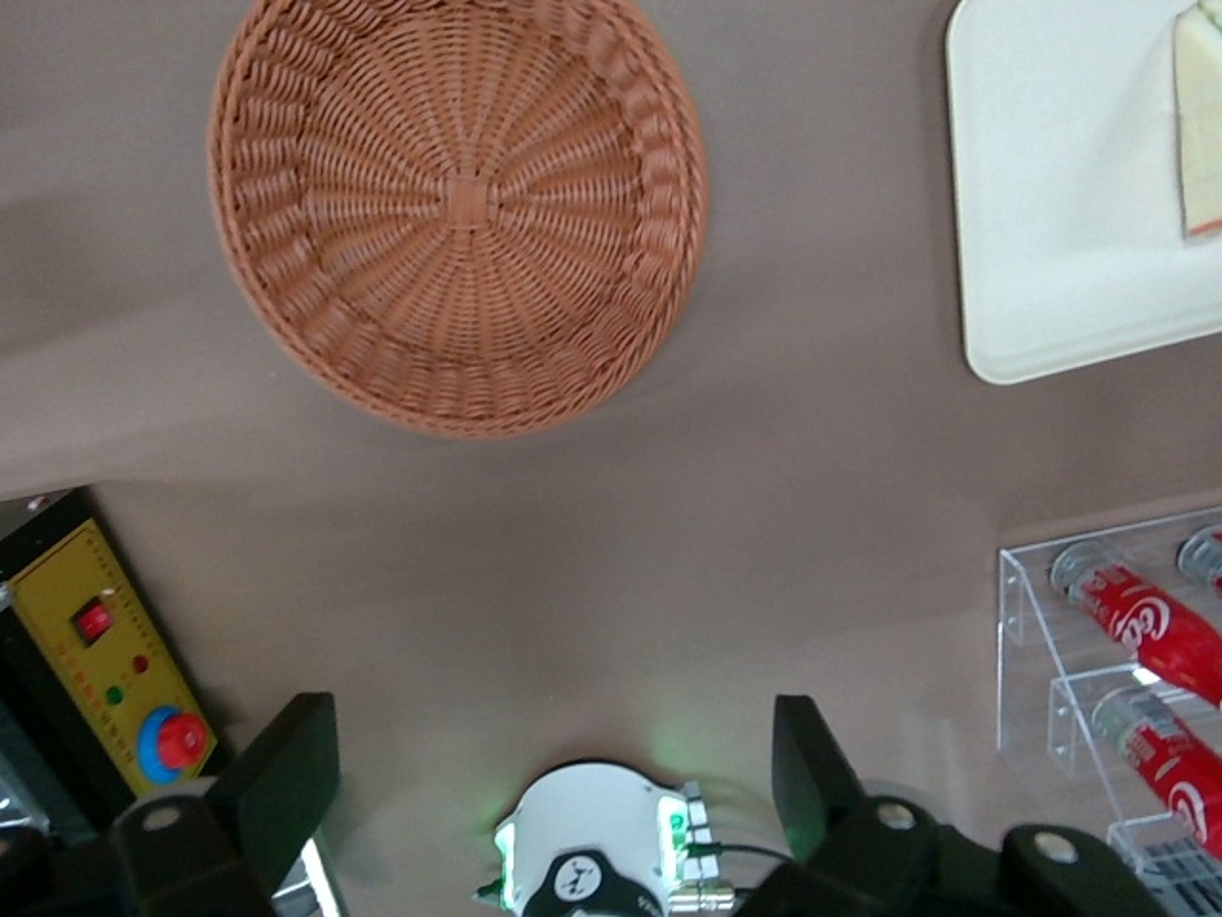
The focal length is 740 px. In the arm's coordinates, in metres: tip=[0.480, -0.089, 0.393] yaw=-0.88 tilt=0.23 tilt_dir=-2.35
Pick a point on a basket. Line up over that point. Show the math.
Basket: at (461, 201)
Going straight down, the gripper lands at: (582, 337)
Error right in the image: about -0.075 m
Error up in the image: about 0.089 m
Image right, in the arm's axes = (cos(yaw), sin(yaw)) = (cos(-0.88), sin(-0.88)) = (0.637, -0.771)
Image up, in the arm's axes = (-sin(yaw), cos(yaw)) = (0.771, 0.637)
Move = error right * image right + error up * image up = -0.075 * (0.637, -0.771) + 0.089 * (0.771, 0.637) = (0.021, 0.115) m
Goal = tip + move = (0.480, -0.089) + (0.021, 0.115) = (0.501, 0.026) m
Length of the move = sqrt(0.021^2 + 0.115^2) = 0.117 m
Lined up before the move (within 0.02 m)? 0.117 >= 0.02, so no
